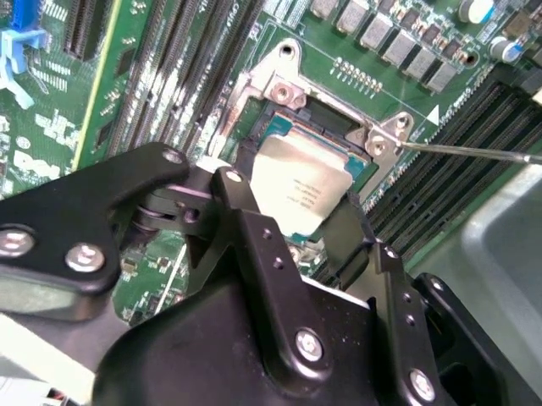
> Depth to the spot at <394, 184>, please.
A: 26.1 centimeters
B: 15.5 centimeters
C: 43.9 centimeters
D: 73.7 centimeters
B: 15.5 centimeters
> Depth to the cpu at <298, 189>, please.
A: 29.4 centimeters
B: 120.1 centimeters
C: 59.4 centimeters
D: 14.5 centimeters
D: 14.5 centimeters
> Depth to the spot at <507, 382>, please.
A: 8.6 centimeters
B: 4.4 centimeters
A: 8.6 centimeters
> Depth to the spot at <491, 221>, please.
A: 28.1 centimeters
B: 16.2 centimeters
B: 16.2 centimeters
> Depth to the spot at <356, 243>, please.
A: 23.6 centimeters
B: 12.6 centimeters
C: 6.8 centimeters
B: 12.6 centimeters
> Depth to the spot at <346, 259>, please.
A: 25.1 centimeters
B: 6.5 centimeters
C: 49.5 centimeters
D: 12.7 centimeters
D: 12.7 centimeters
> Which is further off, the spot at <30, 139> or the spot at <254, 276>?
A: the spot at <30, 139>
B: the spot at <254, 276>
A: the spot at <30, 139>
